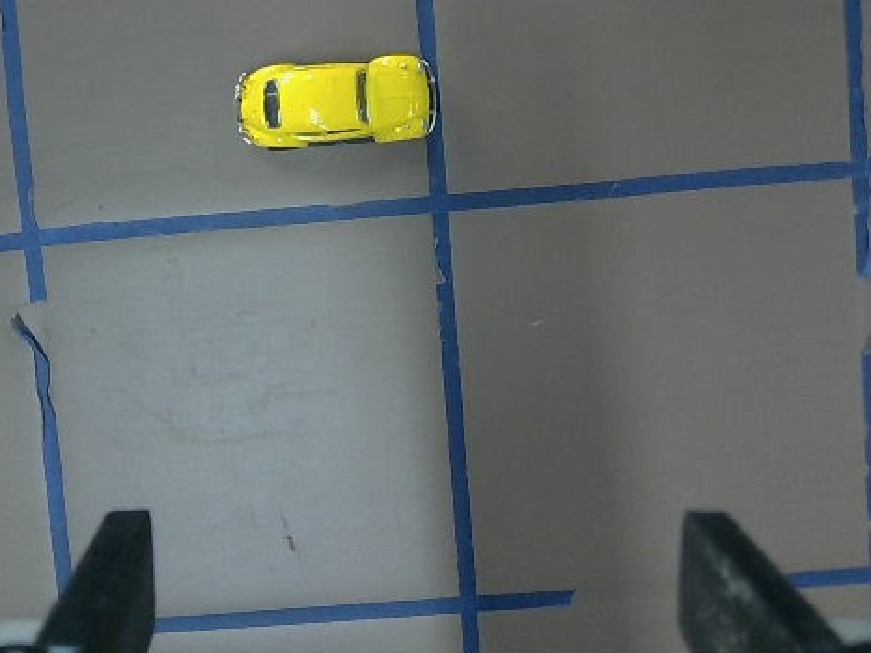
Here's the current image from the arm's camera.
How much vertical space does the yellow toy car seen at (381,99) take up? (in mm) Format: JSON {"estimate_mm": 43}
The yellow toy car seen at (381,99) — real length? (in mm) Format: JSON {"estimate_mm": 110}
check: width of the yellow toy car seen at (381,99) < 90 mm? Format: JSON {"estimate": true}
